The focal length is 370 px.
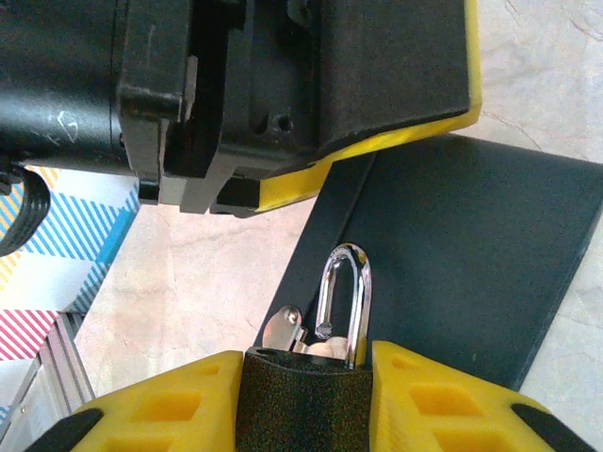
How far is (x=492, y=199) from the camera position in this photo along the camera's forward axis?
0.324ft

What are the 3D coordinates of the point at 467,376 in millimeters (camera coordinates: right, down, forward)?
(33, 29, 71)

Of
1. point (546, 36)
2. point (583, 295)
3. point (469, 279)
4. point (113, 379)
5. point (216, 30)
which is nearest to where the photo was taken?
point (216, 30)

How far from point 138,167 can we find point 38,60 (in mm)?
29

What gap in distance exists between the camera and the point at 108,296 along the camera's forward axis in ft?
1.484

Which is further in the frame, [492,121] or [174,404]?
[492,121]

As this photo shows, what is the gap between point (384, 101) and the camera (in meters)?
0.073

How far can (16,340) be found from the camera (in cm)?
50.4

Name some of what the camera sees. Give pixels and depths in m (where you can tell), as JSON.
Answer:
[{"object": "padlock", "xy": [301, 396], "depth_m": 0.076}, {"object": "key", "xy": [281, 329]}]

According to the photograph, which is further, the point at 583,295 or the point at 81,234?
the point at 81,234

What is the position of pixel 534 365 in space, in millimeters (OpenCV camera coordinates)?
(121, 71, 187)

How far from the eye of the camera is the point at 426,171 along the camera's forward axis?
112 millimetres

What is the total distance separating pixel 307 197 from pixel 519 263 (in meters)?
0.078

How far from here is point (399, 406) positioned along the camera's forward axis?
6.3 centimetres

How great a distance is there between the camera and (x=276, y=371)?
78mm

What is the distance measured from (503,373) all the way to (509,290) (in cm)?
2.0

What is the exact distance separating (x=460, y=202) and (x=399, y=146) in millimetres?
28

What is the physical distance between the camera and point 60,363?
0.489 metres
